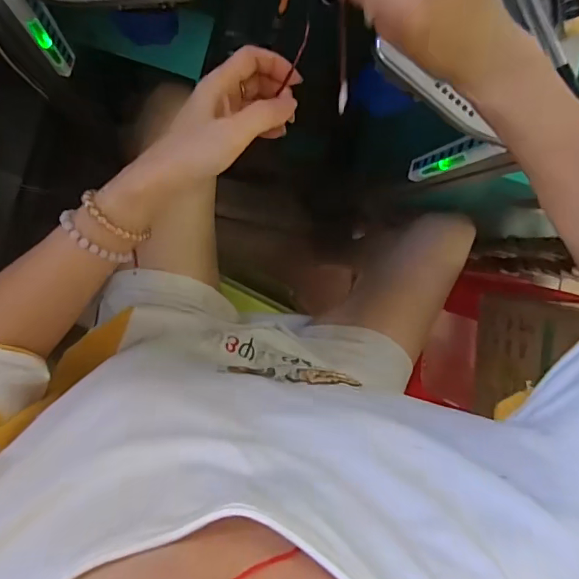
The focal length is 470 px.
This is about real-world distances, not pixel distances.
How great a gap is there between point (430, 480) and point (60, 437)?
202 mm

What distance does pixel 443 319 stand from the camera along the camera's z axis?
1.324 metres

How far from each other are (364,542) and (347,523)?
0.012 meters

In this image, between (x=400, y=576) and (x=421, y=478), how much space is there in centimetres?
7.0

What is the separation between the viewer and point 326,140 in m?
0.995

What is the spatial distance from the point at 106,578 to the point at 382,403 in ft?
0.738

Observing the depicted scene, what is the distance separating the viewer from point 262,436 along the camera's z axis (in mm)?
292

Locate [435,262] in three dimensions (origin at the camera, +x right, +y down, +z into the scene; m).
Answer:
(0.208, -0.041, 0.690)

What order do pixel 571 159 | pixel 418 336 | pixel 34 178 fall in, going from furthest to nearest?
pixel 34 178
pixel 418 336
pixel 571 159

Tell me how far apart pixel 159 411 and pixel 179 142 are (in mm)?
177

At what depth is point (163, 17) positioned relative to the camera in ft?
1.374

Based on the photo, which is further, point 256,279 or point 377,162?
point 256,279

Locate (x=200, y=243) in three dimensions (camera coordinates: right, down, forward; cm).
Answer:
(-12.2, -6.3, 62.9)

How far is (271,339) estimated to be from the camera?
60.0cm

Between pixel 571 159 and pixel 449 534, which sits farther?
pixel 571 159

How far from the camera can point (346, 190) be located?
41.09 inches

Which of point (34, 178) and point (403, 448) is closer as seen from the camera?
point (403, 448)

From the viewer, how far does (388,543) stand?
218 mm

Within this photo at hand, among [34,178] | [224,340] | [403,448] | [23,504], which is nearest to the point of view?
[23,504]

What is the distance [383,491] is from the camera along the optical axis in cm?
25.5

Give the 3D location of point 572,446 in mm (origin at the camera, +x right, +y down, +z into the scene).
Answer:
(152, 83, 276)

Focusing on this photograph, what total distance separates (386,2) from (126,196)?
8.18 inches

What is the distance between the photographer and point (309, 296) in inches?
44.86
